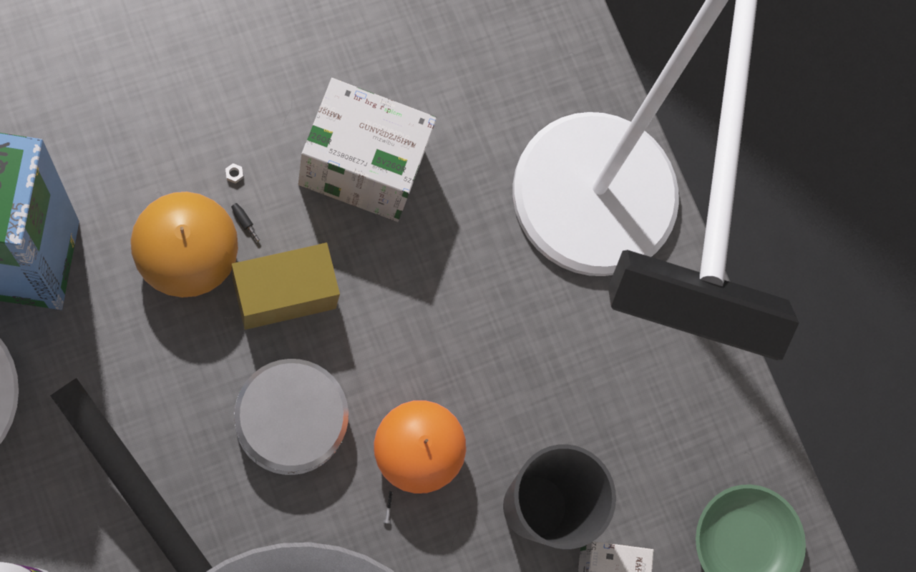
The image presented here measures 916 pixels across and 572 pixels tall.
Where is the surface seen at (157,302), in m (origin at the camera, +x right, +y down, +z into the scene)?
(-0.233, 0.013, 1.073)

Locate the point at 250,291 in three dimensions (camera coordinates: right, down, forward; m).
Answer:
(-0.155, 0.004, 1.031)

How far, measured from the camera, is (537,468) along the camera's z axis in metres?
1.05

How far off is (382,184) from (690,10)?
118.6cm

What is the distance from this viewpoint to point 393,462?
1.02 m

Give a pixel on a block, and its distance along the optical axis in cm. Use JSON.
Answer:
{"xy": [285, 285], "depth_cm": 103.6}

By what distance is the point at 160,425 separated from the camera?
41.44 inches

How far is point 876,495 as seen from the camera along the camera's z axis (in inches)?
77.47

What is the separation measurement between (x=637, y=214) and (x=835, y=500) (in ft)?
3.23

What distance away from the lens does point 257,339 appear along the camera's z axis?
1.08 m

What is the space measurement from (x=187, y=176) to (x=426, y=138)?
0.20m

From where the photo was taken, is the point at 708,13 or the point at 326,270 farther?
the point at 326,270

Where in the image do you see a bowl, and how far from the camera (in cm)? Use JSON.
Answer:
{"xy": [750, 533], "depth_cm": 109.6}

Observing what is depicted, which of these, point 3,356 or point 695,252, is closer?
point 3,356

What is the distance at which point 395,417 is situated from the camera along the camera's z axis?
3.372ft

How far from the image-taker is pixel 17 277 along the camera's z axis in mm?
963

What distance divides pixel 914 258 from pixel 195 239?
1360 millimetres

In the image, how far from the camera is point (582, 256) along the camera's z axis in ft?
3.65
